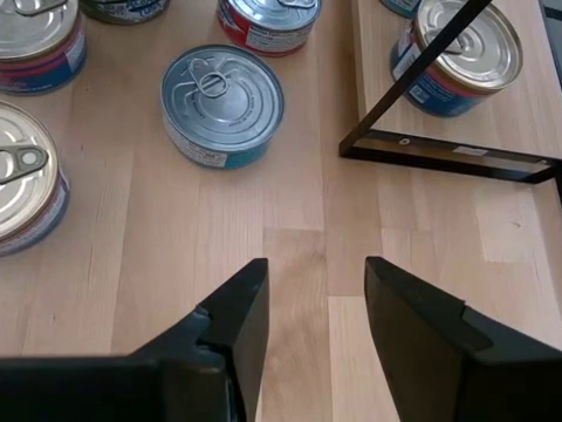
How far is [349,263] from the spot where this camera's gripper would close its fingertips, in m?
0.18

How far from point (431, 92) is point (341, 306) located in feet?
0.54

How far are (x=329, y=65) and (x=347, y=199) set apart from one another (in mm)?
126

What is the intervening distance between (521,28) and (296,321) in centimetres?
33.1

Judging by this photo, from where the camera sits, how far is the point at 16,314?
0.22 metres

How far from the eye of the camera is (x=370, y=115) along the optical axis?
0.843 ft

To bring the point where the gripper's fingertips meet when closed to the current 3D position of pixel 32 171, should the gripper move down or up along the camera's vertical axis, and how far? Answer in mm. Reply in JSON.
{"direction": "up", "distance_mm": 40}

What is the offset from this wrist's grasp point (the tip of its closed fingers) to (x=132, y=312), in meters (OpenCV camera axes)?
(-0.103, 0.045, 0.128)

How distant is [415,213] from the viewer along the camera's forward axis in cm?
31.2

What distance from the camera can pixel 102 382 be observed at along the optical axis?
3.6 centimetres

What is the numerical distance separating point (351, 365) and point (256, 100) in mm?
195

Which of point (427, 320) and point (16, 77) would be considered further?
point (16, 77)

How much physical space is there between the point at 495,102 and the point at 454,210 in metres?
0.09

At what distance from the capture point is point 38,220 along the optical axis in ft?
0.69

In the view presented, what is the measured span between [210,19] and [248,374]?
0.32m

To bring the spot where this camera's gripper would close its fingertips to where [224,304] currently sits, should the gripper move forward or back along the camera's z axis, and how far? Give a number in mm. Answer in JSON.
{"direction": "back", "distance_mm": 32}

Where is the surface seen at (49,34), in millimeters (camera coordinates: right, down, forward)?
(-144, -110, 235)

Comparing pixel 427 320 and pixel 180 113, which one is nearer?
pixel 427 320

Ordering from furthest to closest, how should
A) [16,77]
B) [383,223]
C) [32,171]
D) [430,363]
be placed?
[383,223] > [16,77] > [32,171] > [430,363]

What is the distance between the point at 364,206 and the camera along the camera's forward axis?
0.30 m

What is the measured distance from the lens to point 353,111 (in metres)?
0.33

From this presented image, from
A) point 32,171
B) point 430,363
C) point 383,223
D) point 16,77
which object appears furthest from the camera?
point 383,223

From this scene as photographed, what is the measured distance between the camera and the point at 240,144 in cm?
25.9

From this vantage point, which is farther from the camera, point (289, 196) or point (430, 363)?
point (289, 196)

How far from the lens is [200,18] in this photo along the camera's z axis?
1.048 feet

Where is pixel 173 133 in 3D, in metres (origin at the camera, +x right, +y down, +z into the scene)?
(-0.073, -0.053, 0.260)

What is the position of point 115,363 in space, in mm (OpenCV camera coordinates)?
(-16, 15, 36)
